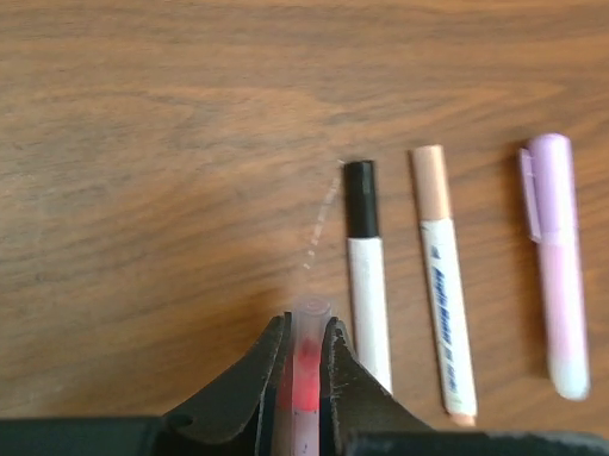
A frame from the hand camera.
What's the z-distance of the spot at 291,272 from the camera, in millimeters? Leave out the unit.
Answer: 184
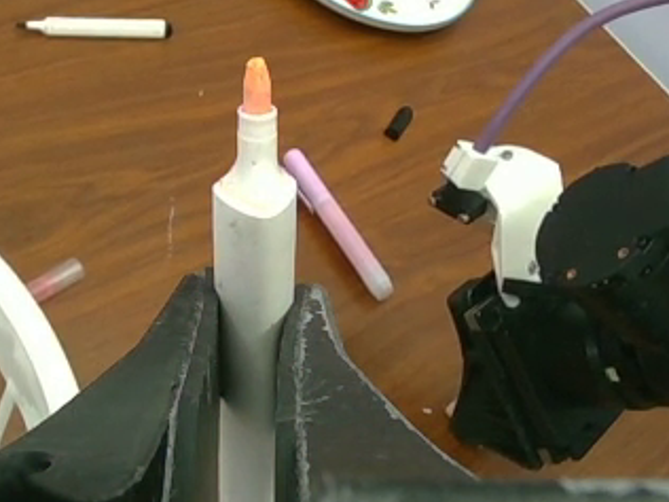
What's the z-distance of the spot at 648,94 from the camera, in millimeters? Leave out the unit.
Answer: 783
